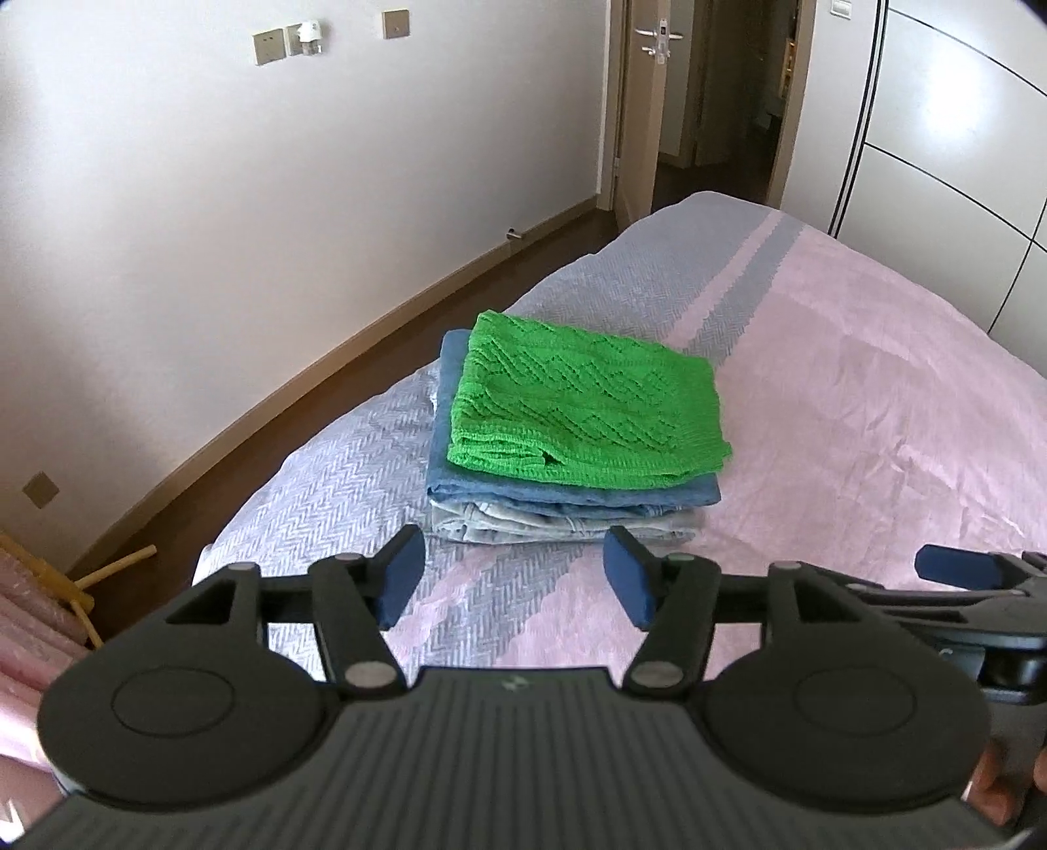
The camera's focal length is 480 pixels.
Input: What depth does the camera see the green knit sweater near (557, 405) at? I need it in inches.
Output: Approx. 18 inches
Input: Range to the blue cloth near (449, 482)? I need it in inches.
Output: Approx. 16 inches
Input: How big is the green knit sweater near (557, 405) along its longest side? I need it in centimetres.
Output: Approx. 26 centimetres
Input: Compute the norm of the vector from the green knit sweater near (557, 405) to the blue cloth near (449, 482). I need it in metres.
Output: Approx. 0.13 metres
